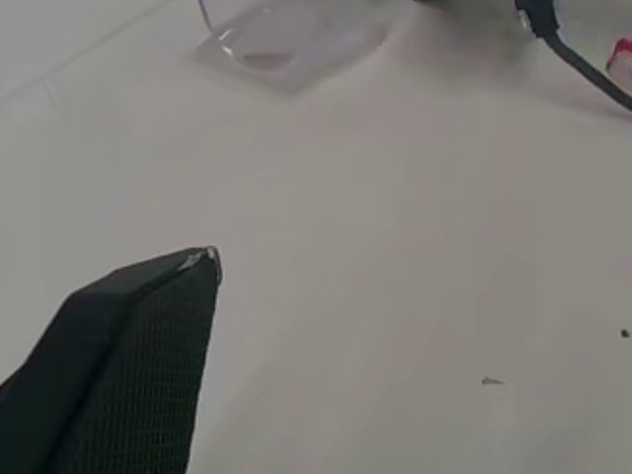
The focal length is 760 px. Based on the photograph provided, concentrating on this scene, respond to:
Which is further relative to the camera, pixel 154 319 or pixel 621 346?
pixel 621 346

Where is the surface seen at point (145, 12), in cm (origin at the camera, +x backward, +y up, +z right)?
(-37.8, 11.0, -8.2)

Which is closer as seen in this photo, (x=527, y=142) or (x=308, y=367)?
(x=308, y=367)

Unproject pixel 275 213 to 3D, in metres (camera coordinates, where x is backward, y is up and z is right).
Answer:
(-0.269, 0.008, -0.013)

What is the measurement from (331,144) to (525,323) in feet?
0.361

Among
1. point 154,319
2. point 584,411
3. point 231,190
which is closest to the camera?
point 154,319

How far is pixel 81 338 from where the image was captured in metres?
0.076

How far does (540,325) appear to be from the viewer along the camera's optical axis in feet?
0.752

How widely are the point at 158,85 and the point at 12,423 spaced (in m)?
0.279

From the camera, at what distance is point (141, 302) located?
0.082 m

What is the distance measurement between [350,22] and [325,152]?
0.074 meters

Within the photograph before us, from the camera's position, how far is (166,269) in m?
0.091

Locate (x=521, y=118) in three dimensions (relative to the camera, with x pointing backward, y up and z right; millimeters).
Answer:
(-309, 50, 86)

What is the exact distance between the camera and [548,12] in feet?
0.969

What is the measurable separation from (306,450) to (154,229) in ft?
0.326

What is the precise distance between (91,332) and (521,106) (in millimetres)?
271

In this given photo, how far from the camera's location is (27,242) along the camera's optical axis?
26.1 centimetres

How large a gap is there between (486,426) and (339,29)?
19.2cm

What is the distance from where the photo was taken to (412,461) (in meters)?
0.198

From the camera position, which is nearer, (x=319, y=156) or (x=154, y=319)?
(x=154, y=319)

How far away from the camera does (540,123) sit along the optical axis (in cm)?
30.6

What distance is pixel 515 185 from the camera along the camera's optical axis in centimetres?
27.8

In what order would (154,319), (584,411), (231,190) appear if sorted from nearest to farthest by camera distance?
(154,319) → (584,411) → (231,190)
